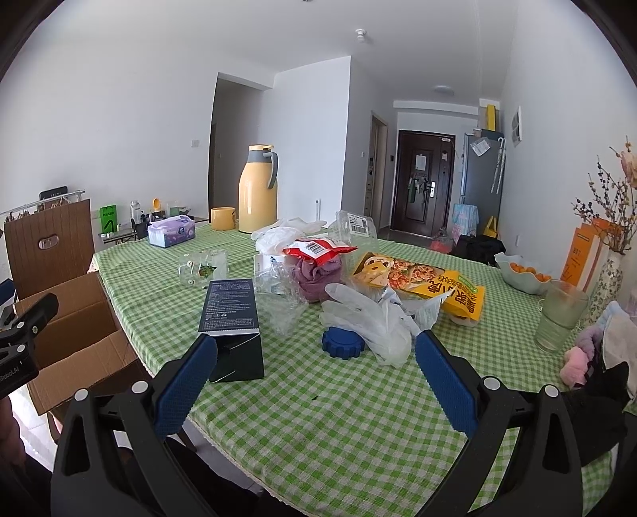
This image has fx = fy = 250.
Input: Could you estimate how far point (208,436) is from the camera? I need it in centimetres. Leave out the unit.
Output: 16.9
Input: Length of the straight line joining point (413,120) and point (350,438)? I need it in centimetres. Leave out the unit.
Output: 533.6
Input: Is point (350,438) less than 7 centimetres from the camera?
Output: No.
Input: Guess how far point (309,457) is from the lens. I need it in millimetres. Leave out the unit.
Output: 152
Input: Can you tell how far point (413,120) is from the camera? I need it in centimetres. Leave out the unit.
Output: 408.9
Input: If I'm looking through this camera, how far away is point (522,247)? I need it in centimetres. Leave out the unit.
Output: 127.4
